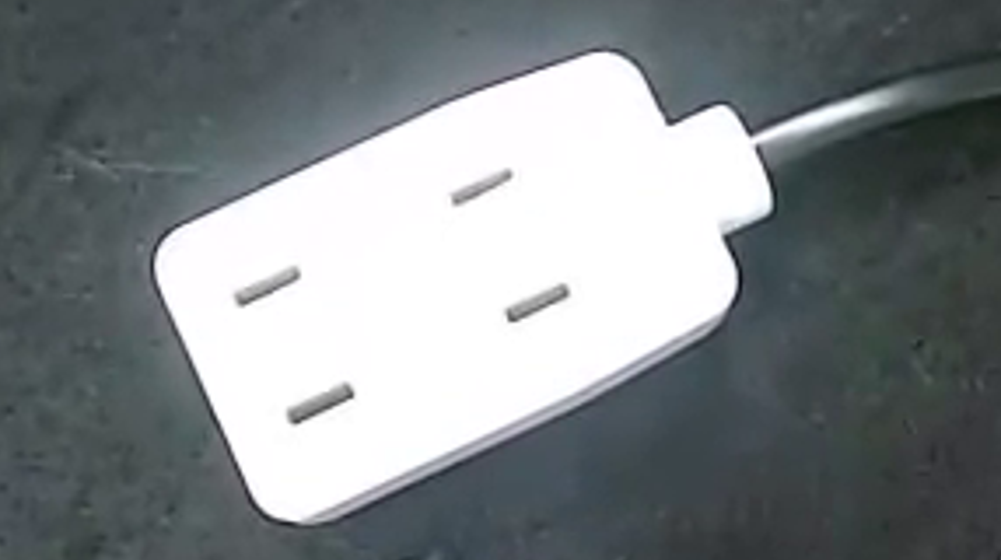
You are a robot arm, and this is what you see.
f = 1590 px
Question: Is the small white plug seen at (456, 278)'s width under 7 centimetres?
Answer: yep

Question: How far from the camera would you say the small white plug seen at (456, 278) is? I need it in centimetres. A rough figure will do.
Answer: roughly 14 centimetres

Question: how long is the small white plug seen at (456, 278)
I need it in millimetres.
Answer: roughly 57 millimetres

